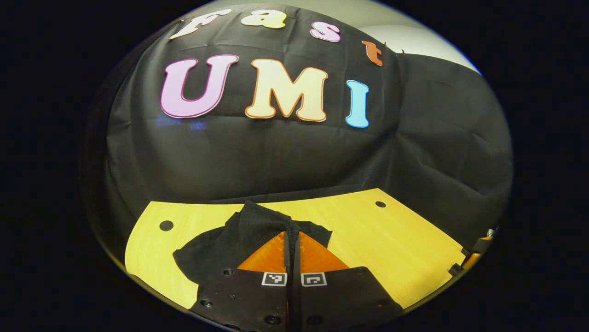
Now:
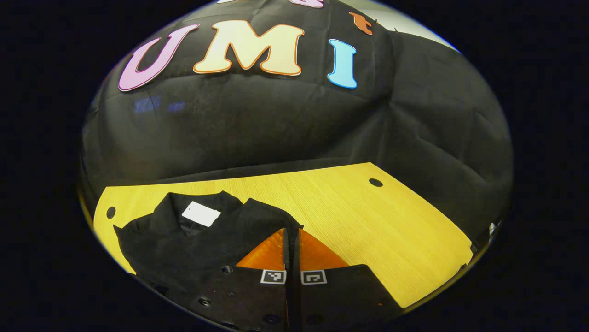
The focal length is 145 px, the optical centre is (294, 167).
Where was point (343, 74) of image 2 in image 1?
[358, 115]
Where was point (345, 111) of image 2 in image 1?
[358, 147]
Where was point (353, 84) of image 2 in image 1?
[366, 123]
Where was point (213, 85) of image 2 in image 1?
[261, 129]
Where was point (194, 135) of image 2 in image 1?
[245, 167]
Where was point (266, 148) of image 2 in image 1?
[299, 179]
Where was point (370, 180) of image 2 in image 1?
[376, 202]
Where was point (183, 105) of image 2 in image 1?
[236, 143]
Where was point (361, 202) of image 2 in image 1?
[368, 219]
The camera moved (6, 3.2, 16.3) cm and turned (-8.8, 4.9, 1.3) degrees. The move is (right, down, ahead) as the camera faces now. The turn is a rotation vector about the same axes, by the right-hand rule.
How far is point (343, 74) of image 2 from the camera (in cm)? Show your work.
Same point in image 1: (358, 115)
Lens distortion: too large to triangulate
Depth ≈ 46.7 cm
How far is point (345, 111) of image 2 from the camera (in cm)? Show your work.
Same point in image 1: (358, 147)
Lens distortion: too large to triangulate
Depth ≈ 55.6 cm
